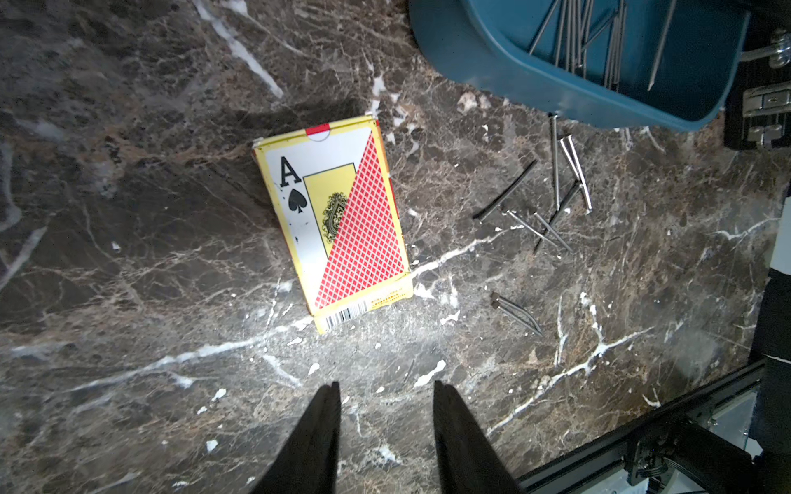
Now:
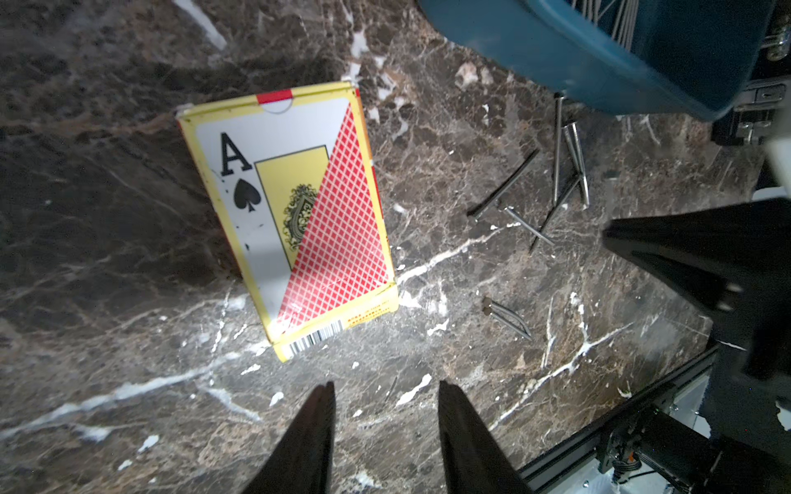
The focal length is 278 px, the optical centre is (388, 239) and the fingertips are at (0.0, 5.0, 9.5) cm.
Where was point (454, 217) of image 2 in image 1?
[461, 220]
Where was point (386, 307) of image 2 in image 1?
[403, 293]
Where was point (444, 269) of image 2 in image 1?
[453, 265]
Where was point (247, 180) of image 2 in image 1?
[297, 190]
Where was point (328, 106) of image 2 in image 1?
[355, 134]
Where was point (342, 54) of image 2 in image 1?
[365, 94]
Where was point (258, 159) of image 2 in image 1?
[306, 174]
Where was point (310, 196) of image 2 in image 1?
[342, 202]
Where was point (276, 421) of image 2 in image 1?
[313, 389]
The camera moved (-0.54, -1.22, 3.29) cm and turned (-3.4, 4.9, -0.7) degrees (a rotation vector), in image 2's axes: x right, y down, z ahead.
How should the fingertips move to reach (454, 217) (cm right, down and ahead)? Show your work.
Same point in image 1: (461, 220)
Lens distortion: small
With the camera's turn undone = (461, 220) rotated by (3.4, -4.9, 0.7) degrees = (437, 205)
Shift in x = 437 - 454 = -17 px
Pixels from centre = 437 - 388 = 49 px
Depth = (focal length * move right - pixels from centre * move ahead) / shift = (278 * (-0.54) - 49 * 3.29) / (-17) = (-150.12 - 161.21) / (-17) = -311.33 / (-17) = 18.3 cm
Right of the camera = (x - centre x) * depth / focal length = (454 - 388) * 18.3 / 278 = 4.3 cm
Down from the camera = (y - centre y) * depth / focal length = (217 - 239) * 18.3 / 278 = -1.4 cm
Offset = (right, down, depth) - fingertips = (4.3, -1.4, 18.3) - (0.0, 5.0, 9.5) = (4.3, -6.4, 8.8) cm
Between the fingers? no
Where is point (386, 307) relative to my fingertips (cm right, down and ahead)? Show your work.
Same point in image 1: (403, 293)
Lens distortion: small
With the camera's turn undone = (403, 293) rotated by (3.4, -4.9, 0.7) degrees = (379, 276)
Shift in y = 276 - 307 = -31 px
Pixels from centre = 276 - 239 = 37 px
Depth = (focal length * move down - pixels from centre * move ahead) / shift = (278 * (-1.22) - 37 * 3.29) / (-31) = (-339.16 - 121.73) / (-31) = -460.89 / (-31) = 14.9 cm
Right of the camera ≈ -0.1 cm
Down from the camera ≈ 3.4 cm
Offset = (right, down, depth) - fingertips = (-0.1, 3.4, 14.9) - (0.0, 5.0, 9.5) = (-0.1, -1.6, 5.4) cm
Between the fingers? no
